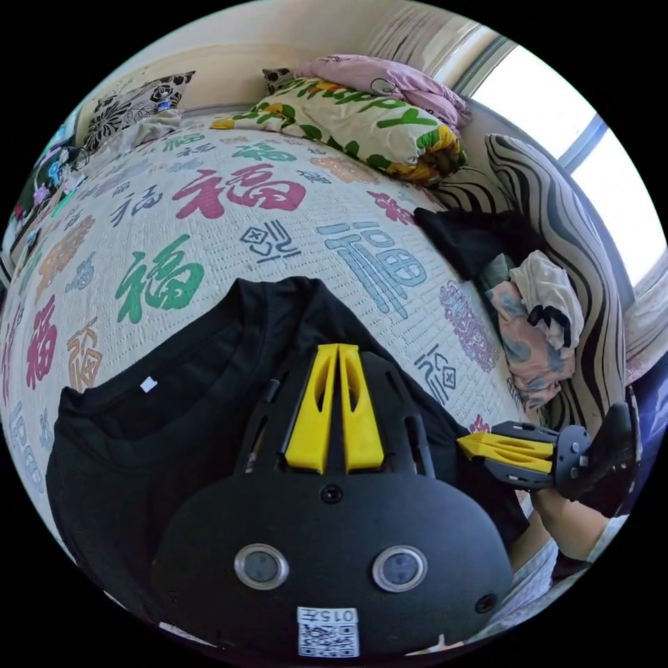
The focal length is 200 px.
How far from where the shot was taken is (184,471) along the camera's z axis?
92 mm

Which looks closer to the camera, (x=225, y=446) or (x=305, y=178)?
(x=225, y=446)

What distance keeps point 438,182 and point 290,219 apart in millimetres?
679

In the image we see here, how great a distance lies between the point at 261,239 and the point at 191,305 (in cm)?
10.7

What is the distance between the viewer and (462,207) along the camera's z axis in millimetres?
481

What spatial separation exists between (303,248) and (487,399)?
12.62 inches

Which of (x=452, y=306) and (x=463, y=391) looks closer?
(x=463, y=391)

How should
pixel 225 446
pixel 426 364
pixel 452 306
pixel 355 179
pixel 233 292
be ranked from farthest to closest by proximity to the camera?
pixel 355 179
pixel 452 306
pixel 426 364
pixel 233 292
pixel 225 446

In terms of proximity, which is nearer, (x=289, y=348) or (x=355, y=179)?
(x=289, y=348)

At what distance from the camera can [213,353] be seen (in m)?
0.132

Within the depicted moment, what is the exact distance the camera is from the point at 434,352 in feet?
0.711

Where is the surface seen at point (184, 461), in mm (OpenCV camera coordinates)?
(-107, 85, 95)

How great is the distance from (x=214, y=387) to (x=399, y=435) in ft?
0.415

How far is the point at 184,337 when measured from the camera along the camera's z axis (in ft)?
0.420

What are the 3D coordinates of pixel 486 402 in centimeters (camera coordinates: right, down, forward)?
(21.4, 9.0, 22.4)

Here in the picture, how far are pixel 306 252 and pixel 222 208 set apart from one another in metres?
0.138

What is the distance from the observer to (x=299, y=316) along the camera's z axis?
16.5 centimetres

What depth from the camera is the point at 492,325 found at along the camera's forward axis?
0.307 meters

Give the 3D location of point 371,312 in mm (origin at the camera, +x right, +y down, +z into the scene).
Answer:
(36, -29, 205)

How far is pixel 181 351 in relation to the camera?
12.3cm

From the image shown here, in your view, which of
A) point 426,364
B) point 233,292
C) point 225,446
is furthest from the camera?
point 426,364

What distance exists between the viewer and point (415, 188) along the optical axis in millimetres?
504

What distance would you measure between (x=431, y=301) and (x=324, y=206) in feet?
0.709
